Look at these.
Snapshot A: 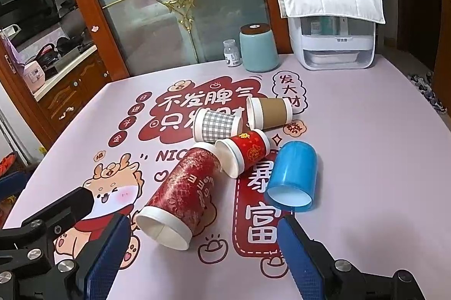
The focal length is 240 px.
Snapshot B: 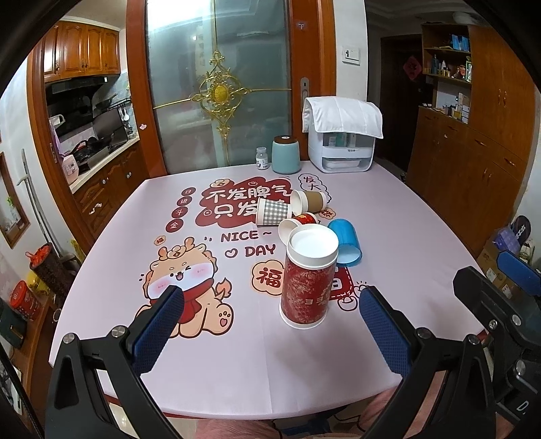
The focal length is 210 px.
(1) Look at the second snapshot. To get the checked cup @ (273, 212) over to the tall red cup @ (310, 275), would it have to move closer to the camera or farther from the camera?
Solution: closer
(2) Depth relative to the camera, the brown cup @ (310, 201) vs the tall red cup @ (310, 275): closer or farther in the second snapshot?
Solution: farther
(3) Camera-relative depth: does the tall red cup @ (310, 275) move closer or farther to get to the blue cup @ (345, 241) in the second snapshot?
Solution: farther
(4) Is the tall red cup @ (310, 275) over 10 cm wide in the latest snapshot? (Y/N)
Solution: N
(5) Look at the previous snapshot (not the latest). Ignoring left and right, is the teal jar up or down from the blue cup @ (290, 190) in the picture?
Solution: up
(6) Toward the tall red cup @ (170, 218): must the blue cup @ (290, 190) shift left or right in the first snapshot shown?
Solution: left
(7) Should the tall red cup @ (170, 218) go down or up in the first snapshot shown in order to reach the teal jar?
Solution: up
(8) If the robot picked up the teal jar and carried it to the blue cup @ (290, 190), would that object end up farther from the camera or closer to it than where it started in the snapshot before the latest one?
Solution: closer
